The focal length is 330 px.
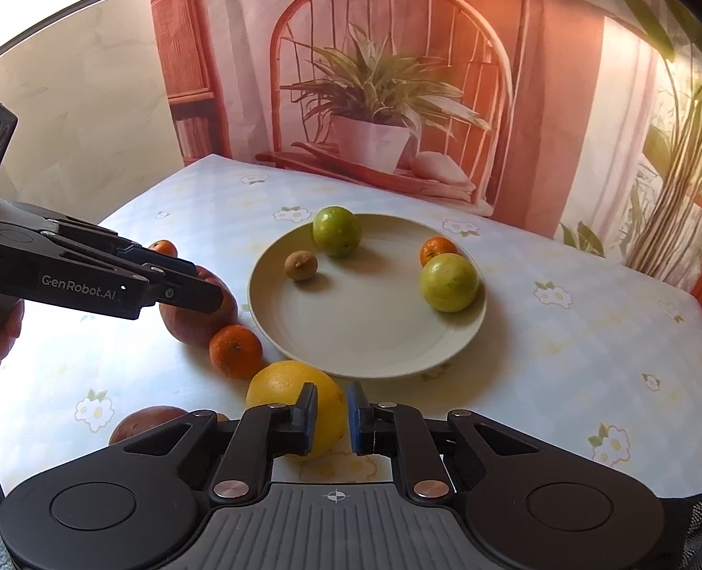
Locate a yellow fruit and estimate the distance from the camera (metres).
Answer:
(284, 392), 0.149 metres

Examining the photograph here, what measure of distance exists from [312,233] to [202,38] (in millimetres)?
540

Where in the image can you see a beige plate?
[366, 342]

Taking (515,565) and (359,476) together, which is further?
(359,476)

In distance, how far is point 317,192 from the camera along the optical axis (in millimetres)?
448

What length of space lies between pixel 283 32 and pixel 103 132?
26.75 inches

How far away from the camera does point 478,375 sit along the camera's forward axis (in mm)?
236

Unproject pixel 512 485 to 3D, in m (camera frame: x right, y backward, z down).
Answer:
(0.031, -0.051, 0.037)

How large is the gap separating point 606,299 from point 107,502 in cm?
41.6

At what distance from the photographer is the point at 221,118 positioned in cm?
62.0

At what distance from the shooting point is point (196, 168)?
21.46 inches

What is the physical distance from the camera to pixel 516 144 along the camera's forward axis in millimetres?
416

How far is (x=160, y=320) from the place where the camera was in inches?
10.95

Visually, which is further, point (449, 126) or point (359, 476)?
point (449, 126)

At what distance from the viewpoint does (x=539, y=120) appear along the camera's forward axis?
37.7 cm

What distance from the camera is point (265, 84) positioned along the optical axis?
534 mm

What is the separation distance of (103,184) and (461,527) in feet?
3.844

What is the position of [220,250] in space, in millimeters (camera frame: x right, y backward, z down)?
(-142, -353, -40)

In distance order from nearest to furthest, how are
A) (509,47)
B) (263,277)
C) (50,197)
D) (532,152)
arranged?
(263,277)
(509,47)
(532,152)
(50,197)
